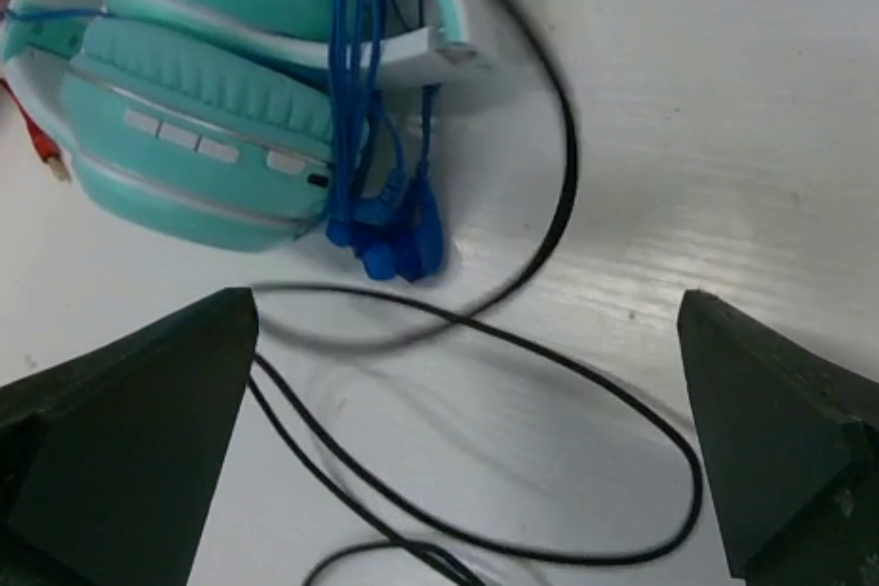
the earcup at (202, 147) distance from viewpoint: 19.1 centimeters
the earcup at (202, 147) breadth: 5.1 centimeters
the earcup at (202, 147) max extent: 7.9 centimeters
